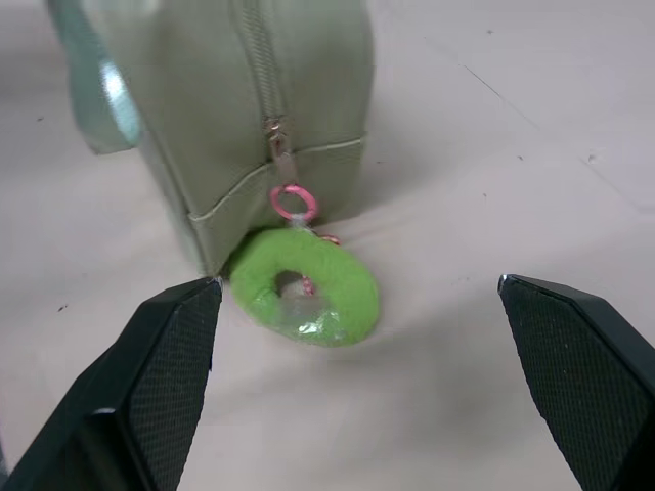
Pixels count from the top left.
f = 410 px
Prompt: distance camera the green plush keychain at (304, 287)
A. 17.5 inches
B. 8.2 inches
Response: B

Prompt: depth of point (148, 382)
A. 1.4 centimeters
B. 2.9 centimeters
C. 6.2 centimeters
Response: C

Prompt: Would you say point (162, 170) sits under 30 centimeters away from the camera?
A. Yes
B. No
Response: A

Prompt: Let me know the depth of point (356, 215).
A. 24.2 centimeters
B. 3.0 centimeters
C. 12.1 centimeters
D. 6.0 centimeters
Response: A

